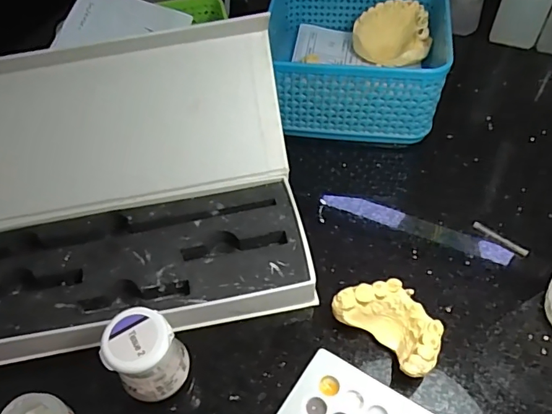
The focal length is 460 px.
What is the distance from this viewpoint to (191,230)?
0.287 meters

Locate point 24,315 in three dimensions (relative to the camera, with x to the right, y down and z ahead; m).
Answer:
(-0.144, 0.062, 0.253)

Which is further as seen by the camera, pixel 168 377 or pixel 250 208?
pixel 250 208

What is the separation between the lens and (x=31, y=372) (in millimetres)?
255

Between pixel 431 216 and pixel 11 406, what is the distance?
27.2 cm

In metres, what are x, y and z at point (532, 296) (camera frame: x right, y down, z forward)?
(0.150, 0.053, 0.276)

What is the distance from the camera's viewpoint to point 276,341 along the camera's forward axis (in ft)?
0.863

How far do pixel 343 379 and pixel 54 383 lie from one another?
16.1 centimetres

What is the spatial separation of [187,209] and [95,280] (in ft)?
0.238

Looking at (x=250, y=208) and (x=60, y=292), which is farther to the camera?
(x=250, y=208)

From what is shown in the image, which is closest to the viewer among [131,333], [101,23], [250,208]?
[131,333]

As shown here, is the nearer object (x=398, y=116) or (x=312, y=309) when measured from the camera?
(x=312, y=309)

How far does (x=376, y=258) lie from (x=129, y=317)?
0.519ft

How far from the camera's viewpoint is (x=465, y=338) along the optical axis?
0.261 metres

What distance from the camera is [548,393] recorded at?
0.791 ft

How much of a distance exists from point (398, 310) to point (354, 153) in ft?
0.466

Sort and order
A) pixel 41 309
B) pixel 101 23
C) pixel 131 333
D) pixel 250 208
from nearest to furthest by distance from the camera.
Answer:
pixel 131 333
pixel 41 309
pixel 250 208
pixel 101 23

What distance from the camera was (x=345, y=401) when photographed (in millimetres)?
230

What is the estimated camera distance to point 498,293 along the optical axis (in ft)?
0.912

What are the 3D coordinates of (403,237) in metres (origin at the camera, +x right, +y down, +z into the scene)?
(0.083, 0.021, 0.305)

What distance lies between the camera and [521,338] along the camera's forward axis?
260 millimetres

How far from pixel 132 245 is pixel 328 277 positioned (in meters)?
0.124

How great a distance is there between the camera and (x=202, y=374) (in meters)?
0.250
